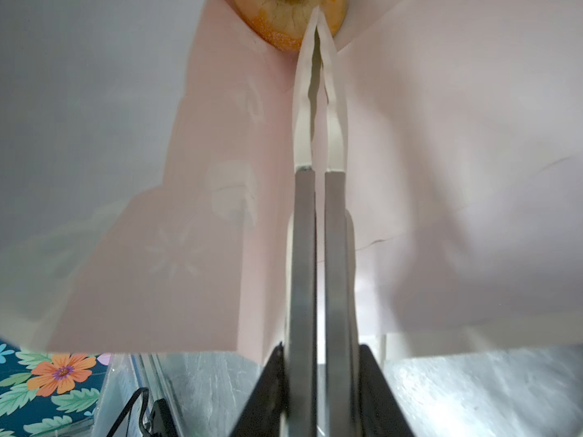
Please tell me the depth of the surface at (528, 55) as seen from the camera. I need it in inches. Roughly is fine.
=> about 5 in
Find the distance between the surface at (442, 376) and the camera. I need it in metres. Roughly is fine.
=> about 0.15 m
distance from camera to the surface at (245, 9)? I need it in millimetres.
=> about 186 mm
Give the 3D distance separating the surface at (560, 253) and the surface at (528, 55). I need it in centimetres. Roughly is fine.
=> about 9 cm
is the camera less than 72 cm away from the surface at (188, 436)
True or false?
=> true
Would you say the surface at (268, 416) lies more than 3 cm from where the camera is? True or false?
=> true
